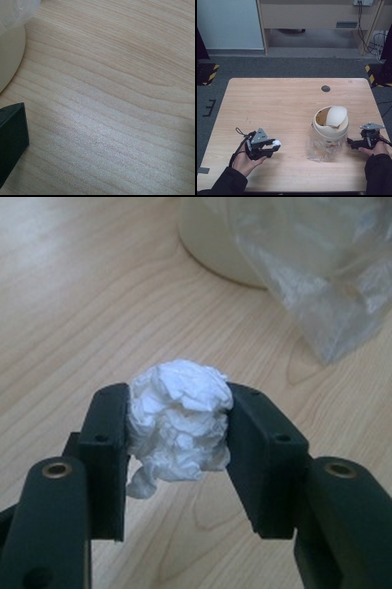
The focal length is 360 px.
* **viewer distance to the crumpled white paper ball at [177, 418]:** 4 inches
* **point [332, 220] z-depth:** 8 inches
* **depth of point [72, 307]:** 9 inches
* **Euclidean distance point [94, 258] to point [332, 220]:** 6 inches
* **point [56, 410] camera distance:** 7 inches
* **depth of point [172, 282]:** 10 inches
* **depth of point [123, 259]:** 10 inches
